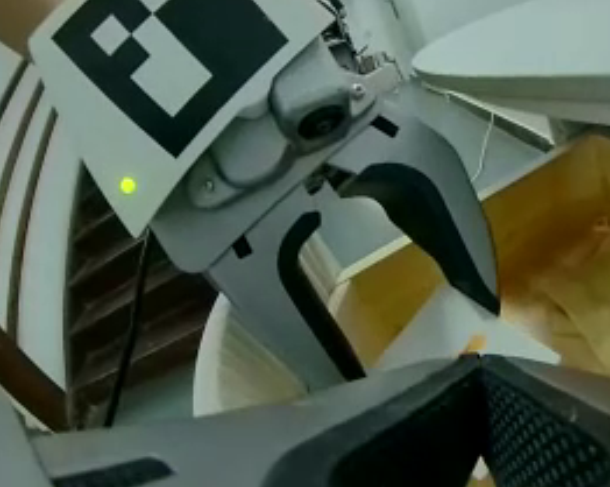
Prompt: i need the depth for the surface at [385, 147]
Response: 14.8 centimeters

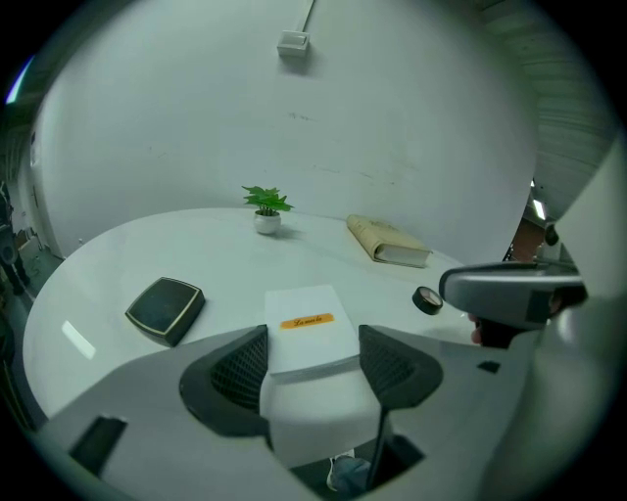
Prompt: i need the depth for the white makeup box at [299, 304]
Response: 11.0 centimeters

